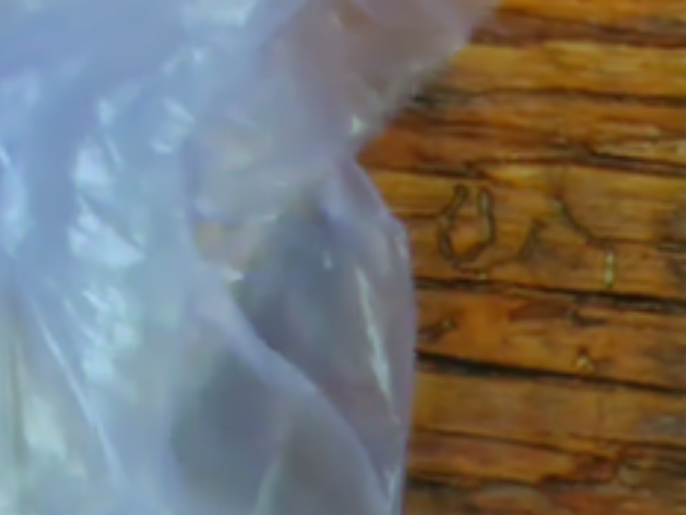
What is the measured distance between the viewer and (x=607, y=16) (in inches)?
16.93

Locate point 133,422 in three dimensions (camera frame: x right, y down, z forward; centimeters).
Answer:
(-4.7, 3.7, 30.3)

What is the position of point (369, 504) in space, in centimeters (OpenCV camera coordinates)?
(0.7, 6.7, 35.9)

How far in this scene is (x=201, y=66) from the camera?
277mm

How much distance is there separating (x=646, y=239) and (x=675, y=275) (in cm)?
1.5

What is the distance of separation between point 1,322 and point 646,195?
0.218 m

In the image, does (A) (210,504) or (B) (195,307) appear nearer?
(B) (195,307)

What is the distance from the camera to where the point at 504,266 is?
0.437m

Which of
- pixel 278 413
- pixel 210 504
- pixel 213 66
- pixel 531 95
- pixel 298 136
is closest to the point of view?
pixel 213 66

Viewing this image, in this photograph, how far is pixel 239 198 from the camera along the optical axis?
0.980 ft

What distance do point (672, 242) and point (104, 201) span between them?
0.217 meters

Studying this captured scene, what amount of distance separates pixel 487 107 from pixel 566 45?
0.033 m

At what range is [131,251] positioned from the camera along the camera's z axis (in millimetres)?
286

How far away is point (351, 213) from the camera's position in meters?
0.392

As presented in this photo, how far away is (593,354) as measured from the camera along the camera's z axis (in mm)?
436

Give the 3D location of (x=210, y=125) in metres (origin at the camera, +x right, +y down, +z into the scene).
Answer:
(-0.028, -0.028, 0.282)

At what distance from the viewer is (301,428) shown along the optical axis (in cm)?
35.4

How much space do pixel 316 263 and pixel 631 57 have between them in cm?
13.1

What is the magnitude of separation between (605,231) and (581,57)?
58 millimetres

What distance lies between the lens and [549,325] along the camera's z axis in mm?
437

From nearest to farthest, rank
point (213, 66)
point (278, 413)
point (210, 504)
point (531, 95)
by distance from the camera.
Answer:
point (213, 66), point (210, 504), point (278, 413), point (531, 95)

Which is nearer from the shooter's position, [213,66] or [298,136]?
[213,66]
